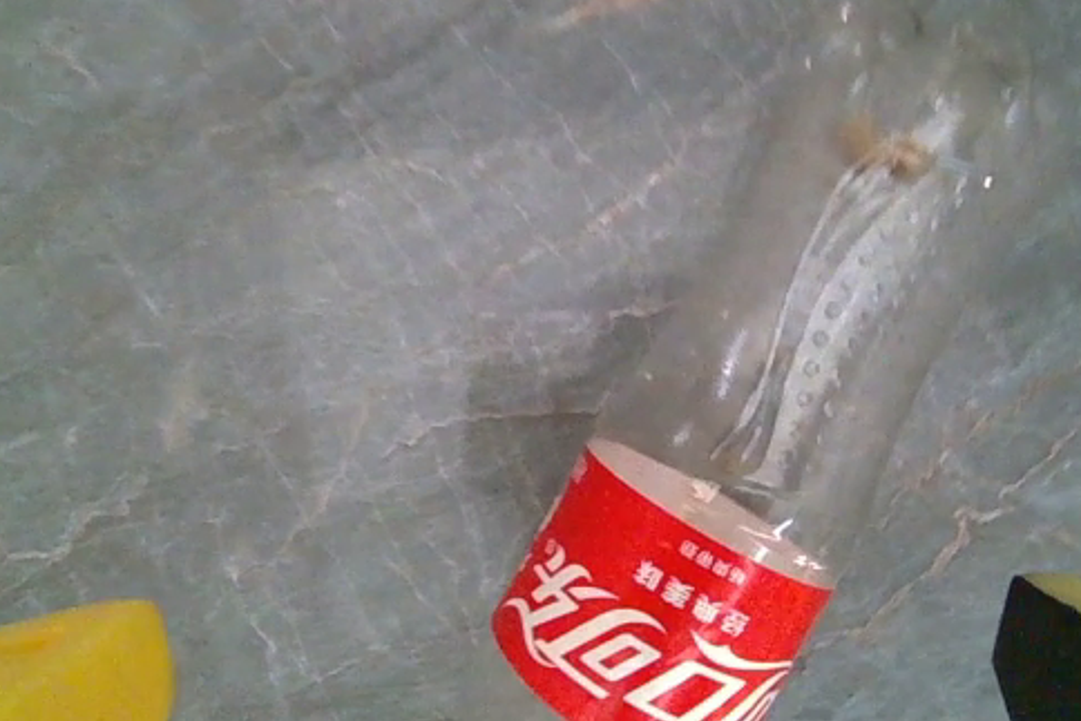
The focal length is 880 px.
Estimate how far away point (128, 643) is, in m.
0.087
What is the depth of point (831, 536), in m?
0.180
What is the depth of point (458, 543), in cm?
23.3
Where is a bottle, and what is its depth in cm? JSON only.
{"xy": [655, 617], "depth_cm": 16.8}
